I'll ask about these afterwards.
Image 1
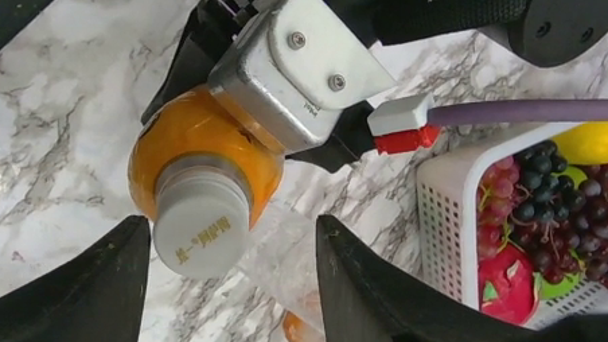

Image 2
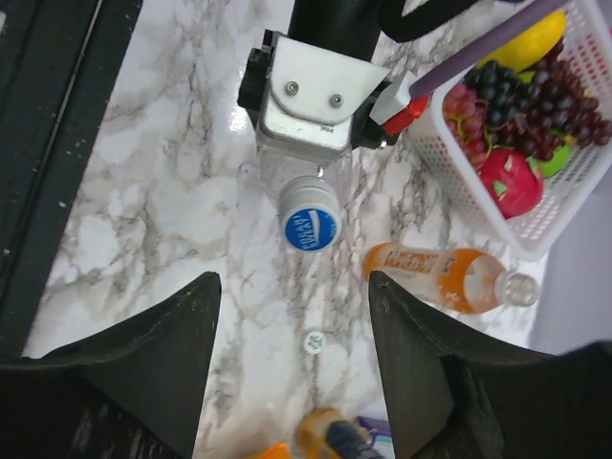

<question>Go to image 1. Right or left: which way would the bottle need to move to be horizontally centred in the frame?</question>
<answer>Right.</answer>
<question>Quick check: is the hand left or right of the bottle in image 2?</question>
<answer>Left.</answer>
